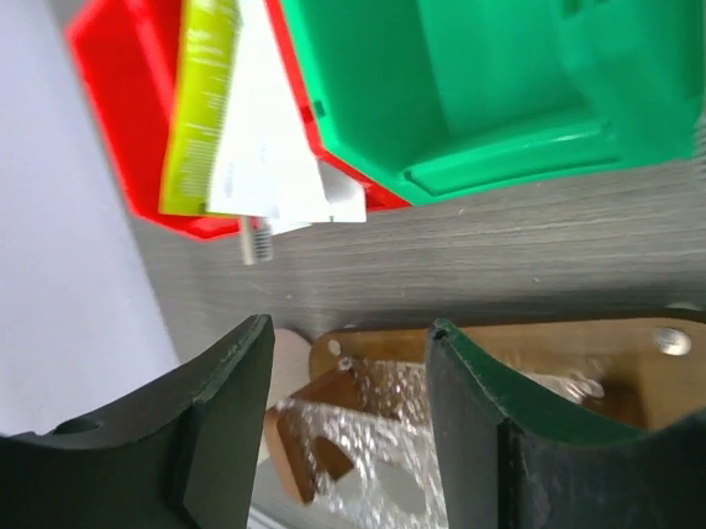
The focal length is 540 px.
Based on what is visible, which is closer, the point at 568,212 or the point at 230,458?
the point at 230,458

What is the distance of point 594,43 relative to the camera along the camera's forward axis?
14.8cm

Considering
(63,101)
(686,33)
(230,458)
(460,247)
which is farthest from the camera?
(63,101)

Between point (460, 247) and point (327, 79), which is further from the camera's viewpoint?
point (460, 247)

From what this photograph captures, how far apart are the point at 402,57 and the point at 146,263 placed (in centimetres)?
48.6

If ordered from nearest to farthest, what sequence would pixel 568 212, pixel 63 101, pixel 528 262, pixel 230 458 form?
pixel 230 458 < pixel 568 212 < pixel 528 262 < pixel 63 101

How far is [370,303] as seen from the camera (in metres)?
0.374

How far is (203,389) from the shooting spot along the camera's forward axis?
9.3cm

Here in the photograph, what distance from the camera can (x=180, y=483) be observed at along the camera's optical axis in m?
0.072

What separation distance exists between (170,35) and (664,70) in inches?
10.40

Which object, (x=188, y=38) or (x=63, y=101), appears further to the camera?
(x=63, y=101)

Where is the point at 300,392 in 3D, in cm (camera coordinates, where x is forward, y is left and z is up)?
(33.9, 3.3, -8.1)

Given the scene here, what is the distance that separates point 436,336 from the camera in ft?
0.433

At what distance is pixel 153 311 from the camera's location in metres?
0.699

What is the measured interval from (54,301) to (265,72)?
1.702 ft

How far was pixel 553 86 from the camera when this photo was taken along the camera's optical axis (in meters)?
0.233

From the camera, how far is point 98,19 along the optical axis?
363 mm

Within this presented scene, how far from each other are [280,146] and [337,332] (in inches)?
5.78

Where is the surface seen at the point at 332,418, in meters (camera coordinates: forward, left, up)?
(0.281, 0.011, -0.081)

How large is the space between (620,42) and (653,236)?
0.109m

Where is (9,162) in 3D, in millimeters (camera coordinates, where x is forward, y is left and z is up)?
(622, 402, 120)

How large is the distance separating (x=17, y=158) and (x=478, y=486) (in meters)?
0.701

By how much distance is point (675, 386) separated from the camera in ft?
0.700
